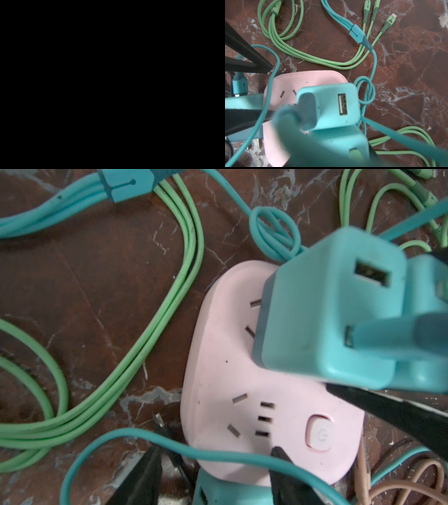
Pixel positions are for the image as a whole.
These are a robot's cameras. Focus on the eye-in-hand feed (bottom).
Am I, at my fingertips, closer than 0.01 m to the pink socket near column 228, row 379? no
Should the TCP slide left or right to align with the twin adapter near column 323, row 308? right
